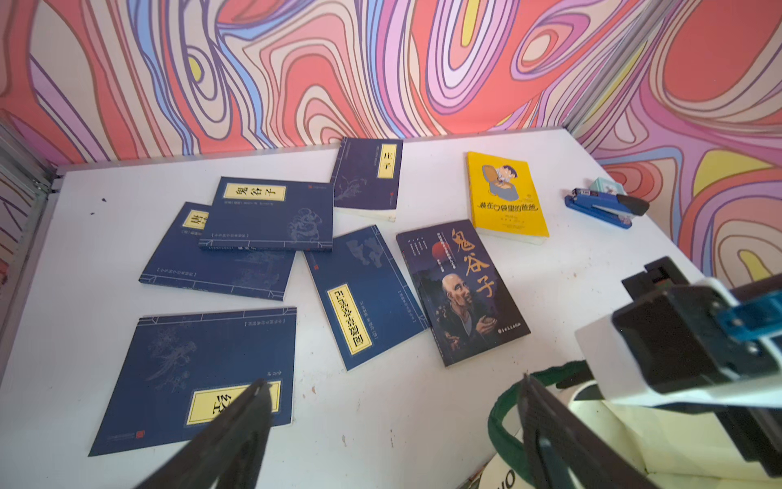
Assuming identical actual sizes, which would cover more pixels: the labelled book seen at column 237, row 272 or the yellow book seen at column 503, row 196?
A: the yellow book
B: the labelled book
Answer:
B: the labelled book
To remove the cover seen at column 196, row 357 from the shot by discarding one half, right or left, which half goes?
A: right
B: left
Answer:
B: left
Turned upside down by a half turn, would the image show the labelled book seen at column 237, row 272 in its left half?
A: yes
B: no
Answer:
B: no
In a nearest-first ordering of the labelled book seen at column 237, row 272 and the yellow book seen at column 503, row 196 by distance from the camera, would placing the yellow book seen at column 503, row 196 second be correct or wrong?
A: wrong
B: correct
Answer:
B: correct
In image pixel coordinates, with x growing rightward, does the dark book seen at column 471, row 309 have a smaller x value than the labelled book seen at column 237, row 272?
A: yes
B: no
Answer:
B: no
